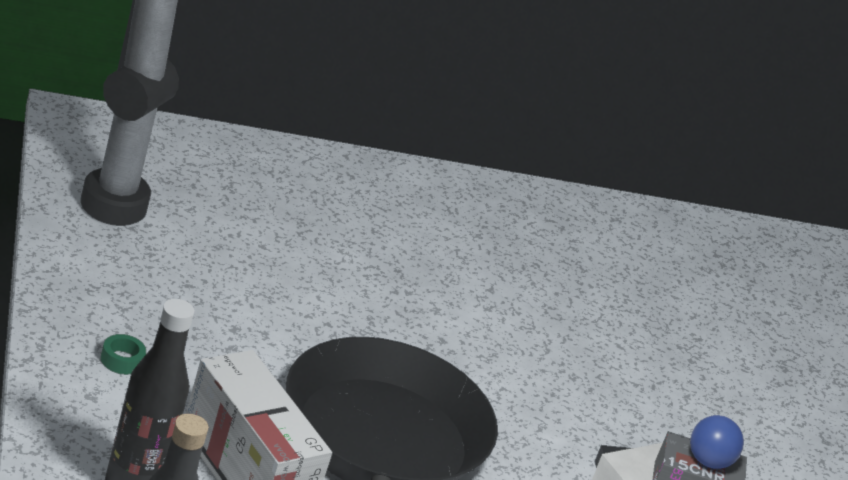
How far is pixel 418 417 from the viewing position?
2461 millimetres

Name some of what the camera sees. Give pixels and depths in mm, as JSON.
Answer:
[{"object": "bottle", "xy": [153, 399], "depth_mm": 2150}, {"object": "pan", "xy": [392, 410], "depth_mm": 2459}]

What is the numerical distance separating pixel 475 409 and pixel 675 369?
0.34 meters

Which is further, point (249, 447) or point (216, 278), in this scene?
point (216, 278)

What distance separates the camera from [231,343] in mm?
2486

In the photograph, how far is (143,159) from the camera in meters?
2.59

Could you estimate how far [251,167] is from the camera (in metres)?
2.79

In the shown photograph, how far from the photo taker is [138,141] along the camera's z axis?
256.4 centimetres

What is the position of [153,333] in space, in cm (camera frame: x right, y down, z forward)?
(-30.3, 10.5, 246.3)

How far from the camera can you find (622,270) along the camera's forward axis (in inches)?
111.46

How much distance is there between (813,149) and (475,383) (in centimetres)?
256.3

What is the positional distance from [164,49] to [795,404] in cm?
87.9

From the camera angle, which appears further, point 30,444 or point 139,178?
point 139,178

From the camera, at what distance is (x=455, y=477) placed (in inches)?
91.82

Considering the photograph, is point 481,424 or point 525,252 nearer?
point 481,424

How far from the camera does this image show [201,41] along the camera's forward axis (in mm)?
4544

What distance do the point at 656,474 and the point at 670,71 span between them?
2.74 meters

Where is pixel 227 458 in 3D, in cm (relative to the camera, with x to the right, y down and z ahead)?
(-20.3, 22.5, 226.6)
